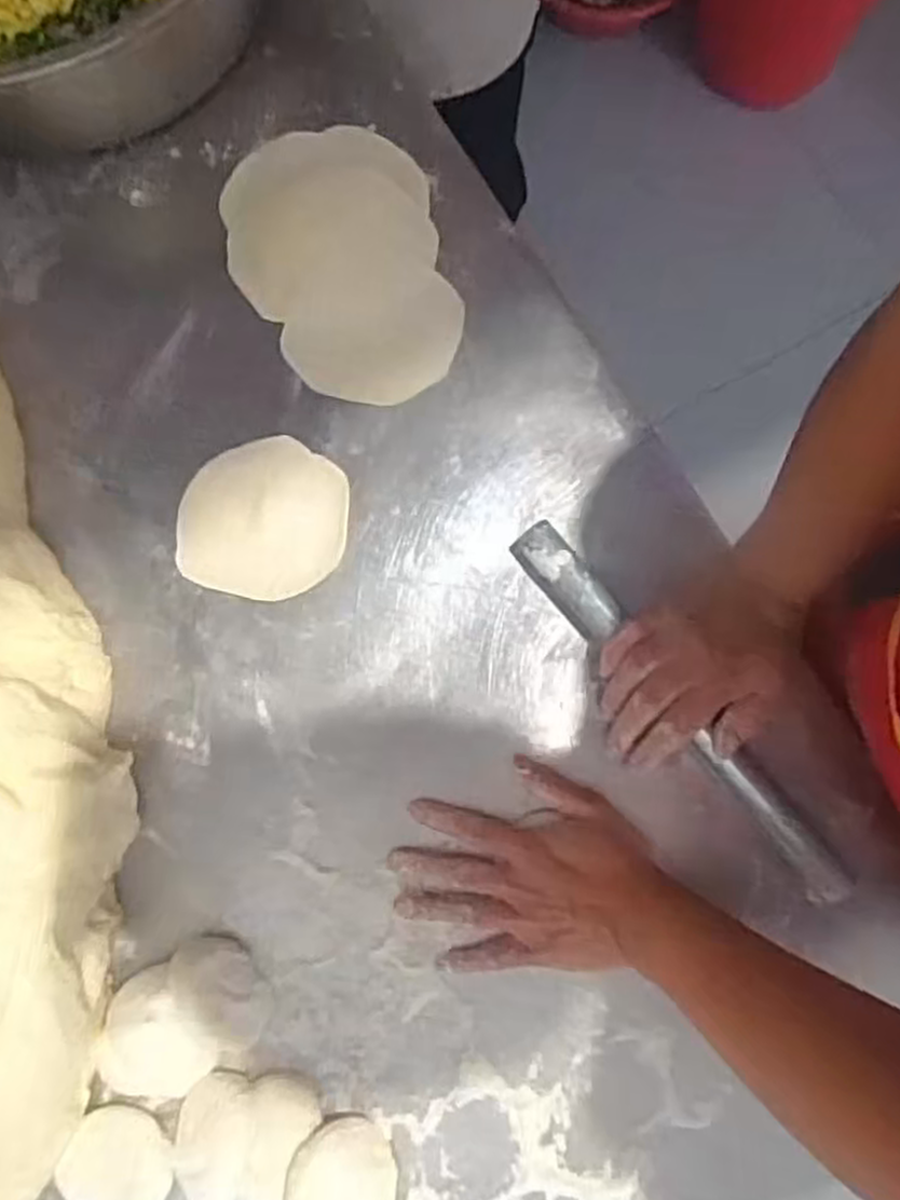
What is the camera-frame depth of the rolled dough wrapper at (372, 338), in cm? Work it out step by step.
Edges: (288, 365), (464, 304)
Actual size across the line of sight ≈ 13.3 cm
Size in pixels = √((464 - 288)² + (365 - 304)²) = 186 px
Focal length ≈ 840 px
Distance = focal length × actual size / size in pixels = 840 × 13.3 / 186 = 60.1 cm
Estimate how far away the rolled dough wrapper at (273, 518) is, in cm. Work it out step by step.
Edges: (176, 519), (348, 518)
Actual size across the line of sight ≈ 11.9 cm
Size in pixels = √((348 - 176)² + (519 - 518)²) = 172 px
Distance = focal length × actual size / size in pixels = 840 × 11.9 / 172 = 58.1 cm
